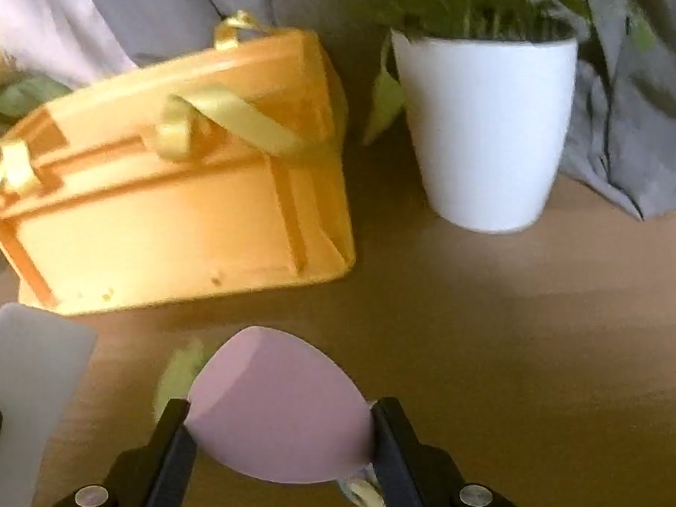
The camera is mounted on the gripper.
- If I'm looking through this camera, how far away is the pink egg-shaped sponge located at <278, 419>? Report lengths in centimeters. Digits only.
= 9.7
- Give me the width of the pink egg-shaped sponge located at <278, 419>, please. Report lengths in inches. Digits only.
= 1.8
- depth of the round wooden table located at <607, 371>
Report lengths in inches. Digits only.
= 8.6
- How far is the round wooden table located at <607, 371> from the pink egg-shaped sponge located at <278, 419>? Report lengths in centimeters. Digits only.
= 23.1
